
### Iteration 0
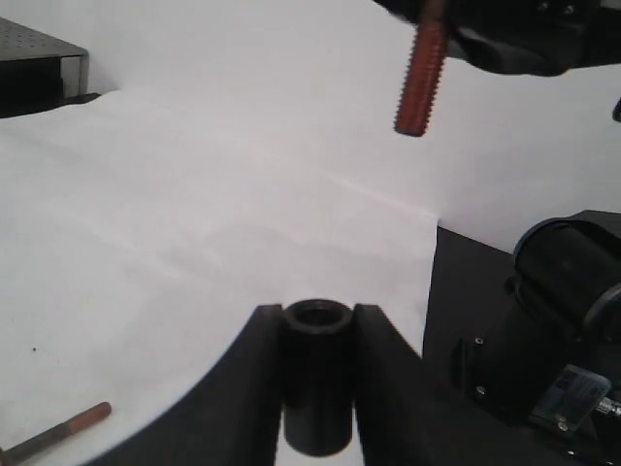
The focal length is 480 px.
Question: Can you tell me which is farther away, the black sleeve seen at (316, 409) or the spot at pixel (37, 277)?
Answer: spot at pixel (37, 277)

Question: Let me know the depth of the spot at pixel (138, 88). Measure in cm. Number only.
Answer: 80.6

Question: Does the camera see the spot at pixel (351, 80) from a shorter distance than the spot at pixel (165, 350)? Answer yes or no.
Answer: No.

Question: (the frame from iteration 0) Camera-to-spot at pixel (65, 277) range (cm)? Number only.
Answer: 40.9

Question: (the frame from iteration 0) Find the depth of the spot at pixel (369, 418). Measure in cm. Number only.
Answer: 9.3


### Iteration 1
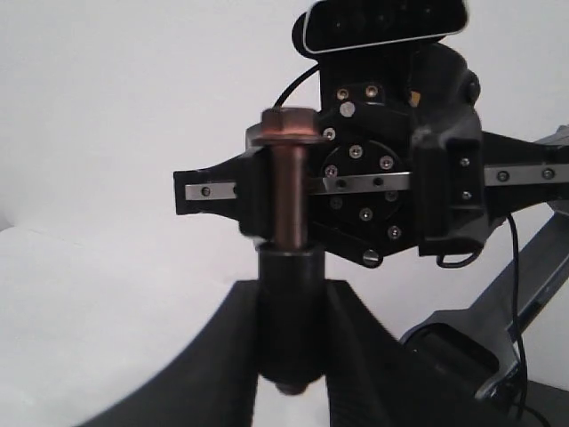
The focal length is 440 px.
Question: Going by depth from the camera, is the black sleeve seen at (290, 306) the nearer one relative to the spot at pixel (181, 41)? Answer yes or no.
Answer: Yes.

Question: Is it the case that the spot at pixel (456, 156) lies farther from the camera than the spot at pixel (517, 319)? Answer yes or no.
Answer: No.

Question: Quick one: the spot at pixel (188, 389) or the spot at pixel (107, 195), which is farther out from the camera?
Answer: spot at pixel (107, 195)


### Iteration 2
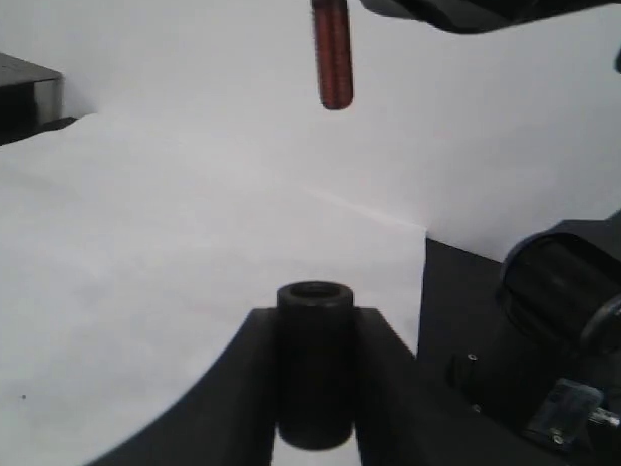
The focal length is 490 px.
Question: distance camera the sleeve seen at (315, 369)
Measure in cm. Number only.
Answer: 10.2


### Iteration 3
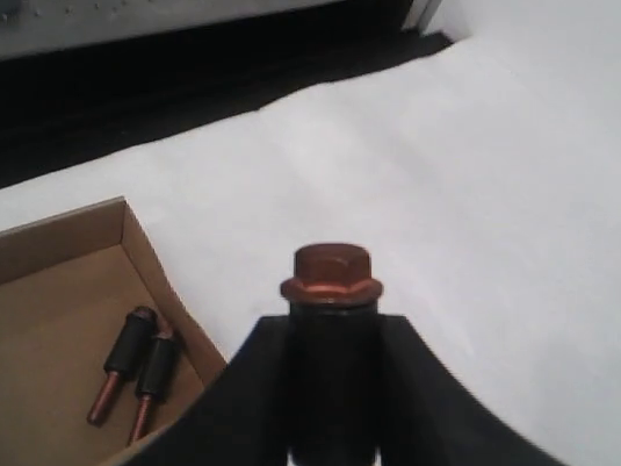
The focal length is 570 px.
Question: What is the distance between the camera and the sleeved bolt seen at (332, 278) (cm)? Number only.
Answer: 10.5

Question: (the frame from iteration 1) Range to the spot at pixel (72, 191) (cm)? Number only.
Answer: 75.5

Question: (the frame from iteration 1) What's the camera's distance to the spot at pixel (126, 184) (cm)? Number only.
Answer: 74.1

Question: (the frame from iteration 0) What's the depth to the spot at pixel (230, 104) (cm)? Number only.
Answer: 76.4

